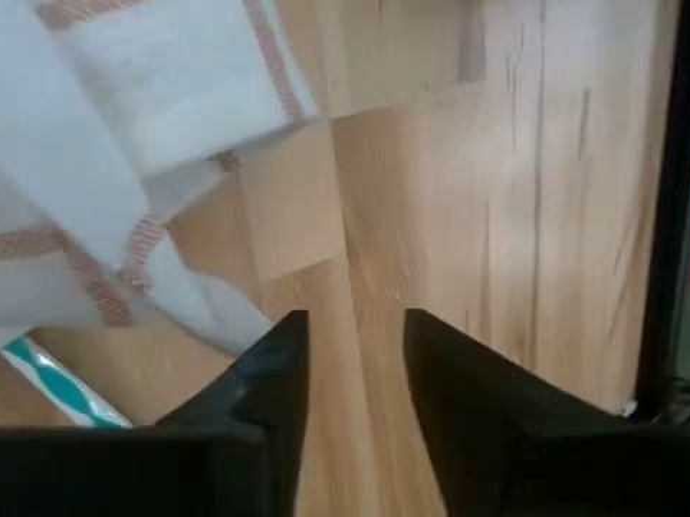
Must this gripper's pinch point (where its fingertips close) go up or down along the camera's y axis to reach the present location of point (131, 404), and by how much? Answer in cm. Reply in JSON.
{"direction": "down", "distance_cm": 2.8}

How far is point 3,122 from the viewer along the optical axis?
0.333 ft

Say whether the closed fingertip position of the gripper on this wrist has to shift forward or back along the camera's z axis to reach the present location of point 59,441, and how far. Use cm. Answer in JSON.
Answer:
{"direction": "back", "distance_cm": 7.7}

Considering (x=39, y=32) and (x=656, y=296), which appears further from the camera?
(x=656, y=296)

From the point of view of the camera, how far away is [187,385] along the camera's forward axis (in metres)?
0.154

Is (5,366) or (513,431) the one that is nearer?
(513,431)

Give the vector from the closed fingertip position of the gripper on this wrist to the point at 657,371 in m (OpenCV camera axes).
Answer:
(0.252, 0.074, 0.288)

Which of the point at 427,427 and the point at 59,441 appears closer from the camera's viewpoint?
the point at 59,441

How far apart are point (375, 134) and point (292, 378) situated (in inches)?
4.84

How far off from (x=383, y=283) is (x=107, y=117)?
12.2 centimetres

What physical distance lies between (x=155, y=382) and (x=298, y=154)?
0.293 ft

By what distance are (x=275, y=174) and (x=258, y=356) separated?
91mm

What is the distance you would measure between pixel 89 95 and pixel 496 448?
117 mm

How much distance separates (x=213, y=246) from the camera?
150mm

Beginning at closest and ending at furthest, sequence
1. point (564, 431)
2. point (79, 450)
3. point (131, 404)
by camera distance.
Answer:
point (79, 450)
point (564, 431)
point (131, 404)

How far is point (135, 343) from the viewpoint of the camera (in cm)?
14.1

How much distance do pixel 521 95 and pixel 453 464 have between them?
190 mm

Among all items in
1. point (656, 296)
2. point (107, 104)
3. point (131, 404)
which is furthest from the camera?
point (656, 296)

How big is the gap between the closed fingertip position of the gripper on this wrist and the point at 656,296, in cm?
36.3

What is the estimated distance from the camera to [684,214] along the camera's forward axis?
35.9cm

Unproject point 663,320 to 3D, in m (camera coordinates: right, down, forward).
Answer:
(0.252, 0.050, 0.386)

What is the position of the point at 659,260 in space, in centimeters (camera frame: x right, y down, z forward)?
(23.9, 0.2, 37.2)

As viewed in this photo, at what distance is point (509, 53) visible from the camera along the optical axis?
21.1cm

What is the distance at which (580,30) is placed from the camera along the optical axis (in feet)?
0.787

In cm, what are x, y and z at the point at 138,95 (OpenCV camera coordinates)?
(-5.4, -4.3, 11.8)

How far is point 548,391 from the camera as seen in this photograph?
7.0 cm

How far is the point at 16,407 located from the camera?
124 mm
